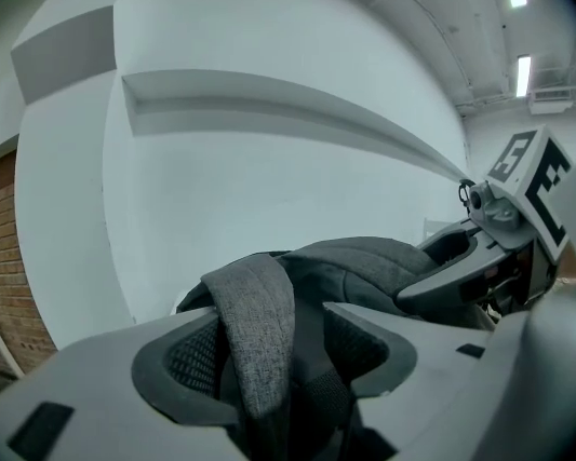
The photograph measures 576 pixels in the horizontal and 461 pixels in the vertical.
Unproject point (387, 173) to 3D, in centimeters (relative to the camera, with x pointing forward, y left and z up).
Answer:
(109.6, -75.1, 42.6)

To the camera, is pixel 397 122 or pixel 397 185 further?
pixel 397 185

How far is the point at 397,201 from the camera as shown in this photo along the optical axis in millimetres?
1185

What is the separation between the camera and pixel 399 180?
3.877 ft

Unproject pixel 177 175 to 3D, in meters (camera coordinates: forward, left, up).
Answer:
(0.543, 0.430, 0.216)

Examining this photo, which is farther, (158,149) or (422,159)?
(422,159)

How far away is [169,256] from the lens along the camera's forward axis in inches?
22.19

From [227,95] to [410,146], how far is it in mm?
1592

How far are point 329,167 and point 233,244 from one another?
2.075 ft

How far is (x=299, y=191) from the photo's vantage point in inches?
30.86

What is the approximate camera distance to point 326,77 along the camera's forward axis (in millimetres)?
604

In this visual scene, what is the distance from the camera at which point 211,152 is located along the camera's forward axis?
0.587m

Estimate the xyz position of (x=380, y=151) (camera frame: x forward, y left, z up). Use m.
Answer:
(1.048, -0.687, 0.573)

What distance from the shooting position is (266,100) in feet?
2.119

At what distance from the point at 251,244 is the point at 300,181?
0.384m

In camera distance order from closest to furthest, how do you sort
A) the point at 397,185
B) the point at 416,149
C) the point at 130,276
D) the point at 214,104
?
the point at 130,276 → the point at 214,104 → the point at 397,185 → the point at 416,149

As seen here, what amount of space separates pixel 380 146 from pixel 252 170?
98.9 cm

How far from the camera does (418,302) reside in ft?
0.340

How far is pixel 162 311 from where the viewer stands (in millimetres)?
557

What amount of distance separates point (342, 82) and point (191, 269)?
1.151m

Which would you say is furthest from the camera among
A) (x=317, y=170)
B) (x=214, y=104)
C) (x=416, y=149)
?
(x=416, y=149)

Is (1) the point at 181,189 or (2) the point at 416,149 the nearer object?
(1) the point at 181,189

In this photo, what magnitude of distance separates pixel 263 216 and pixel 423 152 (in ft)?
6.130
